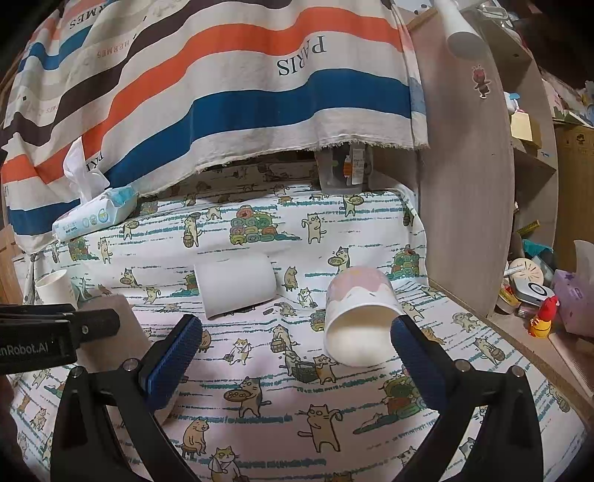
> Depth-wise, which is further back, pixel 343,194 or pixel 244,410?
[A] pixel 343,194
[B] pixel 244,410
A
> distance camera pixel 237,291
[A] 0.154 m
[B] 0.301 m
B
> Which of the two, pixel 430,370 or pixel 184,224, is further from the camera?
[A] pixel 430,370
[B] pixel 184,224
B
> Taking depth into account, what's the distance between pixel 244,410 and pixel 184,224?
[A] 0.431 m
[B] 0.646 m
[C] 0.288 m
C
